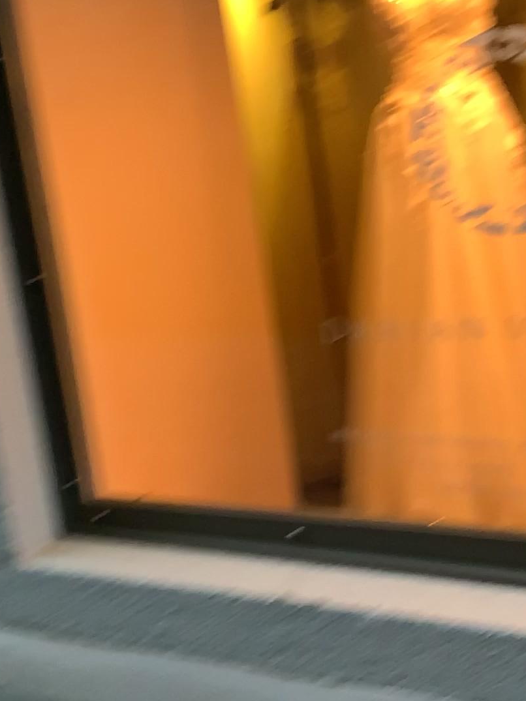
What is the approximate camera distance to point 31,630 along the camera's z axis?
7.97ft

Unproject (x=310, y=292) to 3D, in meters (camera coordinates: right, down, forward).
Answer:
(0.17, -0.21, 3.71)

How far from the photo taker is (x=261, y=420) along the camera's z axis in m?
3.13

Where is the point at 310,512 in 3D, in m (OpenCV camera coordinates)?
(0.10, 0.34, 2.23)

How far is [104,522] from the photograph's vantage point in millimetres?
2426

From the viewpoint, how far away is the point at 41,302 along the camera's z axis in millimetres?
2401

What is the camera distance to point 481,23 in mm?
2577

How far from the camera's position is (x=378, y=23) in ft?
8.57

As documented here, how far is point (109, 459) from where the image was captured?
2.58 meters

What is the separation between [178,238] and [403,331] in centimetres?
64

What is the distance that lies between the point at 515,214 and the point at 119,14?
3.65ft

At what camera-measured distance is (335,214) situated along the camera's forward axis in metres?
3.75

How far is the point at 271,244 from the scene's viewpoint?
11.9 ft

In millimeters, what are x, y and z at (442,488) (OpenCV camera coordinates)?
(336, 258, 1952)

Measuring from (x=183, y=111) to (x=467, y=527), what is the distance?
1426mm
